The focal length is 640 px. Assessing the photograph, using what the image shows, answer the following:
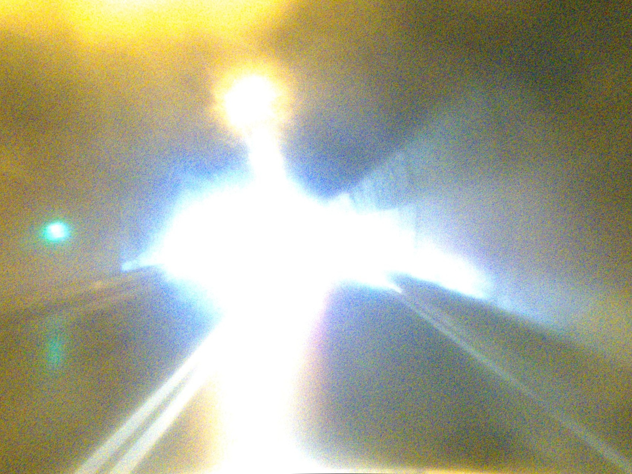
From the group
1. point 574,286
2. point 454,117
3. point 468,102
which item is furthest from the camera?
point 454,117

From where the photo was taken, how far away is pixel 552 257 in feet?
33.3

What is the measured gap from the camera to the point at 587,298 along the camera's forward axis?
864 cm

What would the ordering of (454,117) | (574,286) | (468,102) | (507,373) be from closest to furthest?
(507,373) < (574,286) < (468,102) < (454,117)

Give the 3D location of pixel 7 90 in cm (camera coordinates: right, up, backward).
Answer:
(-615, 279, -1299)

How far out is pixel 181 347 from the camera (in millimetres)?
8359

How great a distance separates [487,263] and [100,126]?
435 inches

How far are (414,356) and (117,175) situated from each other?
1591 cm

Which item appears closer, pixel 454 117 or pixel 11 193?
pixel 11 193

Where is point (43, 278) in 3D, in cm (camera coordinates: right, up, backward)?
(-665, -97, -1588)

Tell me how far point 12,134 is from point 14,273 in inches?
110

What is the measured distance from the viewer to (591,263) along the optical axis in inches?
345

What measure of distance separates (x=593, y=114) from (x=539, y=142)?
6.89 feet

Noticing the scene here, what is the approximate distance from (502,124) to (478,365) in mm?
5909

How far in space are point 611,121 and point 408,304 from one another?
287 inches

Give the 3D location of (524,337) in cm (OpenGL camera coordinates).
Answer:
(302, -139, -912)

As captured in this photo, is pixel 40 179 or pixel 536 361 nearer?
pixel 536 361

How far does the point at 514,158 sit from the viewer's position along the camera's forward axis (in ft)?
39.7

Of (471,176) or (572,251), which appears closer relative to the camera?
(572,251)

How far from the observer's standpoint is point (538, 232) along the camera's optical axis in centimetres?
1088

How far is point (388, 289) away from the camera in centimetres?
1801

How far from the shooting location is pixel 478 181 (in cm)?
1455

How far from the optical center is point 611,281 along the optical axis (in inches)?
317
